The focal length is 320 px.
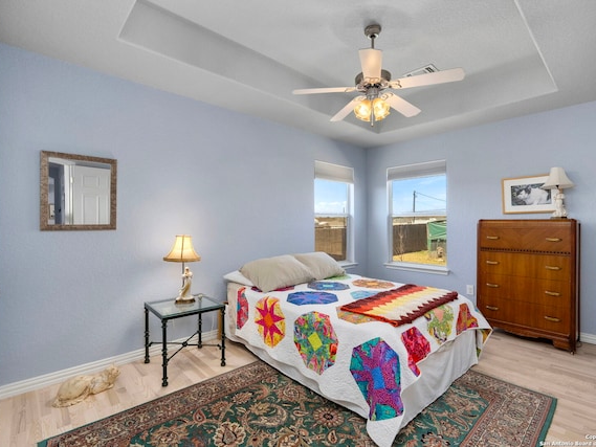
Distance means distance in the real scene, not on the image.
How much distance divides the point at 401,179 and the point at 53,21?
405 cm

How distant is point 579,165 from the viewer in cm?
324

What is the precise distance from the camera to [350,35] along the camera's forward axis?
2533mm

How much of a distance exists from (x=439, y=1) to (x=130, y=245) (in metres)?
2.95

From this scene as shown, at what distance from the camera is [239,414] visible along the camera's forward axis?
2013 mm

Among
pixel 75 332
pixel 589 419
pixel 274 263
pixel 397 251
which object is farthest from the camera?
pixel 397 251

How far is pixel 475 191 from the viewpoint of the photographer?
154 inches

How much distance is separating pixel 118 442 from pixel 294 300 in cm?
138

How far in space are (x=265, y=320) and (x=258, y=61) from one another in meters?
2.29

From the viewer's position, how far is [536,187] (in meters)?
3.47

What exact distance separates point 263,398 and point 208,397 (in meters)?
0.37

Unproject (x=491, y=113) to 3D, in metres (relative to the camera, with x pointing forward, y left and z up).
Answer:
(3.46, -2.07, 1.17)

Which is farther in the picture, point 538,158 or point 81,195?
point 538,158

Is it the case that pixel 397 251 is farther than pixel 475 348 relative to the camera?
Yes

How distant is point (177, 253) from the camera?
2.68 meters

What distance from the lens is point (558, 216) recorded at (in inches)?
126

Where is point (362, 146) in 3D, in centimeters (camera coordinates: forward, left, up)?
(485, -97, 116)

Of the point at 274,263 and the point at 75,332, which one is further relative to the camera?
the point at 274,263

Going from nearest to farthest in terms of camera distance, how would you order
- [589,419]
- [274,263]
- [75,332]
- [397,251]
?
[589,419] → [75,332] → [274,263] → [397,251]

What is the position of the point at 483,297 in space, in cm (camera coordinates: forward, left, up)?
(350, -200, -80)

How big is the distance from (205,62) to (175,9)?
15.5 inches

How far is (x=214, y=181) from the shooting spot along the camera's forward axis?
128 inches

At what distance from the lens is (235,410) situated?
205 cm
